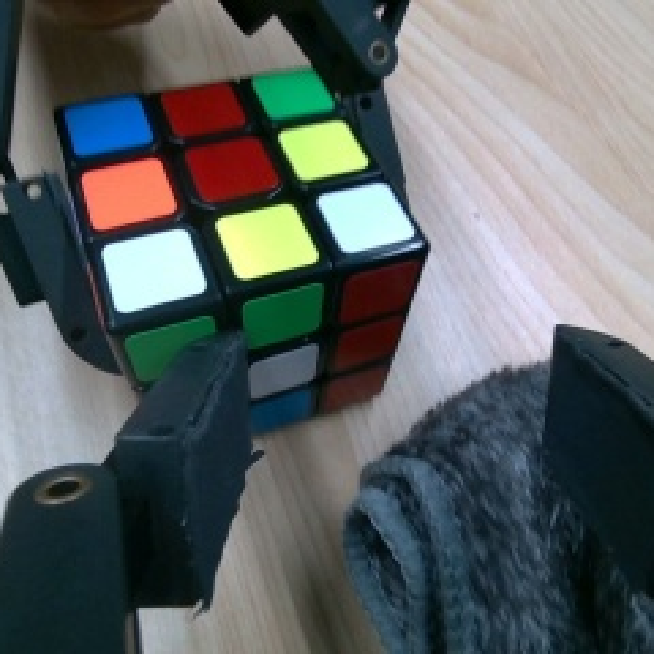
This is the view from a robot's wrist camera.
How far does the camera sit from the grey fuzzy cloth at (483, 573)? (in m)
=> I'd say 0.103 m.
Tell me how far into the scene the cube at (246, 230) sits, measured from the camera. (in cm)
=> 10.5 cm, roughly.
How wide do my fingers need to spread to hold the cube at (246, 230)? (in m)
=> I'd estimate 0.058 m.
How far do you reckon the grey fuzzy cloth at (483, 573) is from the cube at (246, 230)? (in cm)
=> I'd say 7.3 cm.
